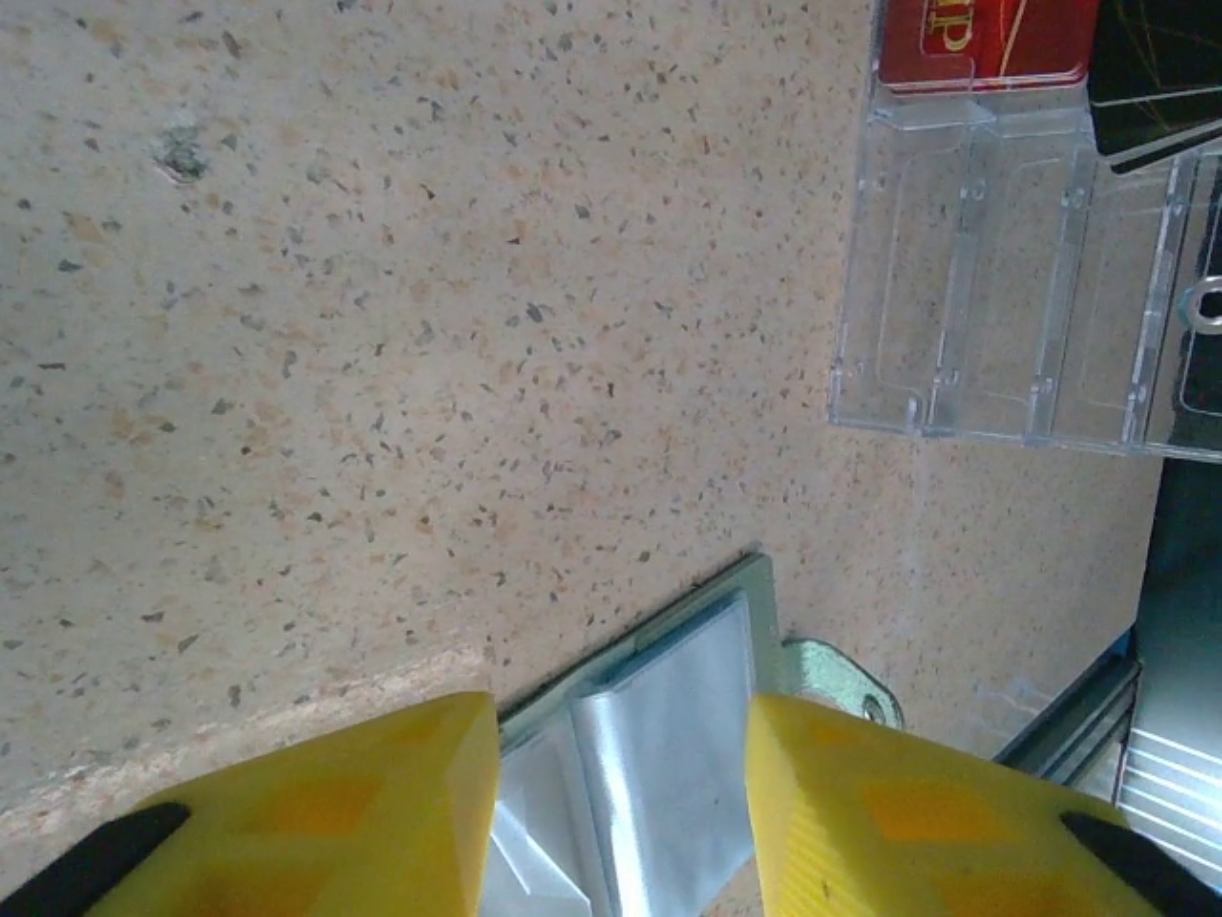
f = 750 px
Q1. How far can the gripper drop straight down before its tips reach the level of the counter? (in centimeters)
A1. 7.7 centimetres

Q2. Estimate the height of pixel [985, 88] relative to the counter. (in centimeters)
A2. 3.0 centimetres

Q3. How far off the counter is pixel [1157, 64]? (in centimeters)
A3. 7.0 centimetres

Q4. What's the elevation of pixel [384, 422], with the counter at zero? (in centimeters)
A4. 0.0 centimetres

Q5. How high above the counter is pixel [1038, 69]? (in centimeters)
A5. 4.4 centimetres

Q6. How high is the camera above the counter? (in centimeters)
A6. 13.9 centimetres

